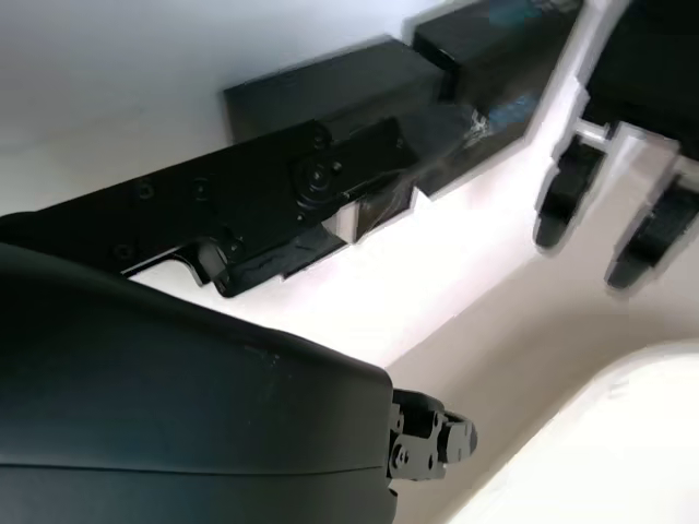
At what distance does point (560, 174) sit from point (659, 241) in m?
0.07

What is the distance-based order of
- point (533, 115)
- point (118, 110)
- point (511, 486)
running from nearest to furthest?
point (118, 110), point (533, 115), point (511, 486)

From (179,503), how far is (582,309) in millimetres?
906

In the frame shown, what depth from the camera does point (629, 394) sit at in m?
0.74

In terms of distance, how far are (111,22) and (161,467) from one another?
5.18 inches

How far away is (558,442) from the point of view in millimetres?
710

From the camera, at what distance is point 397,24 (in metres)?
0.19

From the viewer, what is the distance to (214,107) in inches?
6.65

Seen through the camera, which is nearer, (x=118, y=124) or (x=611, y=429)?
(x=118, y=124)

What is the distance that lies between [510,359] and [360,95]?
0.72 metres

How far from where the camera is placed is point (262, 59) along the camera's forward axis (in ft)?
0.55

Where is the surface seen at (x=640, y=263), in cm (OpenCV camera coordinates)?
(18.1, 0.0, 27.3)

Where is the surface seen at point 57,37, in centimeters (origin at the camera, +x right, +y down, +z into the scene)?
(-8.7, -6.5, 12.2)

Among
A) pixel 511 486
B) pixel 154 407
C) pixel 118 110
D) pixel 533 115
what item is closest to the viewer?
pixel 154 407

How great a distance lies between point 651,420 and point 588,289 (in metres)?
0.26

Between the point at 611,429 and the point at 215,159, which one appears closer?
the point at 215,159

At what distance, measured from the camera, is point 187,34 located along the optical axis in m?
0.14

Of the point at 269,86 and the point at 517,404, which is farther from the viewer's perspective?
the point at 517,404

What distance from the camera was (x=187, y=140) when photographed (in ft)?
0.56

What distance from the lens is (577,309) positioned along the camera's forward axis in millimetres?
834

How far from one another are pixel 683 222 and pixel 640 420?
62.0 cm

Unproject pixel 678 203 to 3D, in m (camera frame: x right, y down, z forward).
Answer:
(0.182, -0.034, 0.242)

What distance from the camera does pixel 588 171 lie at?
0.904 feet
